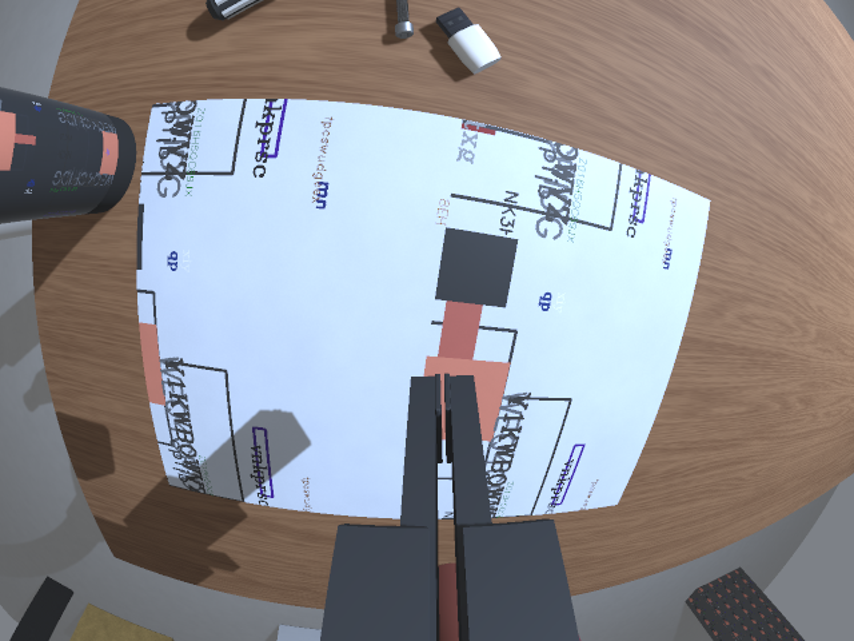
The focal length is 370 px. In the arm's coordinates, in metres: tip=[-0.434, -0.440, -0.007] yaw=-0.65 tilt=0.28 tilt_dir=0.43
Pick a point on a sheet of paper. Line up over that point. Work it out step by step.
Sheet of paper: pixel (391, 286)
Going straight down, the gripper lands at: (421, 334)
Gap right in the picture ~ -0.012 m
Gap up in the picture ~ 0.022 m
Picture right, in the arm's axes = (cos(yaw), sin(yaw)) = (cos(-0.65), sin(-0.65)) = (0.796, -0.605)
Picture up, in the arm's axes = (-sin(yaw), cos(yaw)) = (0.605, 0.796)
Move = gap right * picture right + gap up * picture up = -0.012 * (0.796, -0.605) + 0.022 * (0.605, 0.796) = (0.004, 0.025) m
Goal = tip + move = (-0.434, -0.440) + (0.004, 0.025) = (-0.430, -0.415) m
Length of the move = sqrt(0.004**2 + 0.025**2) = 0.025 m
Lined up already (within 0.02 m)? 0.025 >= 0.02, so no
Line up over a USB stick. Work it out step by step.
USB stick: pixel (469, 40)
Going straight down, the gripper lands at: (421, 334)
Gap right in the picture ~ 0.021 m
Gap up in the picture ~ 0.128 m
Picture right, in the arm's axes = (cos(yaw), sin(yaw)) = (cos(-0.65), sin(-0.65)) = (0.796, -0.605)
Picture up, in the arm's axes = (-sin(yaw), cos(yaw)) = (0.605, 0.796)
Move = gap right * picture right + gap up * picture up = 0.021 * (0.796, -0.605) + 0.128 * (0.605, 0.796) = (0.094, 0.089) m
Goal = tip + move = (-0.434, -0.440) + (0.094, 0.089) = (-0.340, -0.351) m
Length of the move = sqrt(0.094**2 + 0.089**2) = 0.129 m
Lined up already (within 0.02 m)? 0.129 >= 0.02, so no
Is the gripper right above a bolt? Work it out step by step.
Bolt: pixel (403, 20)
Going straight down, the gripper lands at: (421, 334)
Gap right in the picture ~ -0.005 m
Gap up in the picture ~ 0.139 m
Picture right, in the arm's axes = (cos(yaw), sin(yaw)) = (cos(-0.65), sin(-0.65)) = (0.796, -0.605)
Picture up, in the arm's axes = (-sin(yaw), cos(yaw)) = (0.605, 0.796)
Move = gap right * picture right + gap up * picture up = -0.005 * (0.796, -0.605) + 0.139 * (0.605, 0.796) = (0.080, 0.114) m
Goal = tip + move = (-0.434, -0.440) + (0.080, 0.114) = (-0.354, -0.326) m
Length of the move = sqrt(0.080**2 + 0.114**2) = 0.139 m
Lined up (within 0.02 m)? 0.139 >= 0.02, so no
